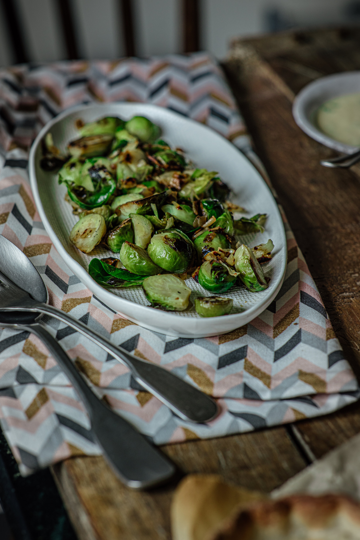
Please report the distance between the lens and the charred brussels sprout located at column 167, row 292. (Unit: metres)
0.456 metres.
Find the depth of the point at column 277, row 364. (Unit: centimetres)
44.3 centimetres.
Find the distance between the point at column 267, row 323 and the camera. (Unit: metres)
0.468 metres.
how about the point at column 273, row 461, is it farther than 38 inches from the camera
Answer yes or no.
No.
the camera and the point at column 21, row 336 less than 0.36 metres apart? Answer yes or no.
No.
